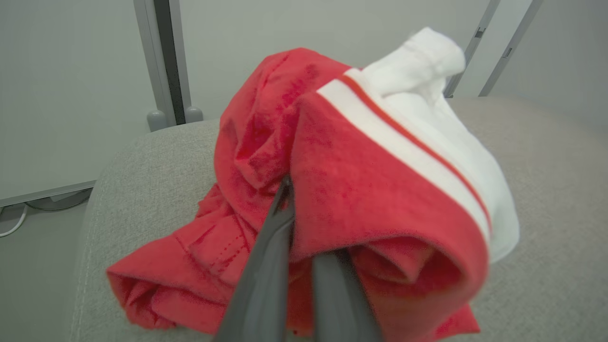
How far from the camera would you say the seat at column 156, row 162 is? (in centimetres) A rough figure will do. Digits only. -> 23
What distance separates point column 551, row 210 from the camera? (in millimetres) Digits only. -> 226
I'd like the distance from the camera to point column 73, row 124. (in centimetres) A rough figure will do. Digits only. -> 46
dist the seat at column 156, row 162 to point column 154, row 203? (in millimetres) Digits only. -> 61
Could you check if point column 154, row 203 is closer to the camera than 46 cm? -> yes
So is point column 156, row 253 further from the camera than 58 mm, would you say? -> yes
